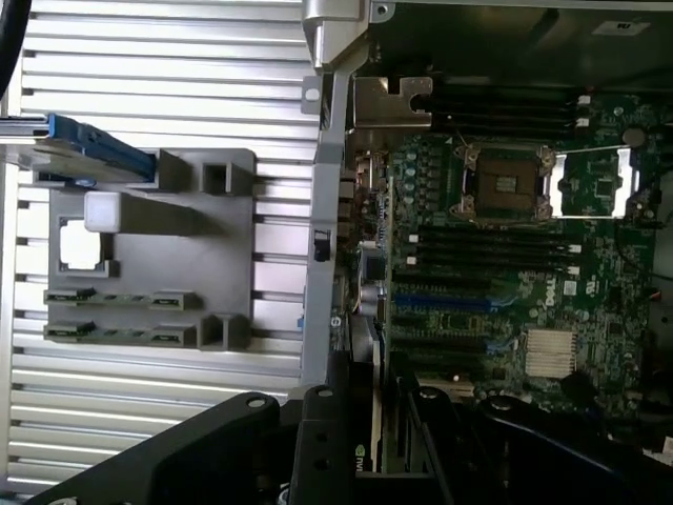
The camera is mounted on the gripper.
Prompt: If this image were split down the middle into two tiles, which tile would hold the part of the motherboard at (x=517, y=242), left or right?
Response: right

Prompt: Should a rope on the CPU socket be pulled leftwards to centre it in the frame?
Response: yes

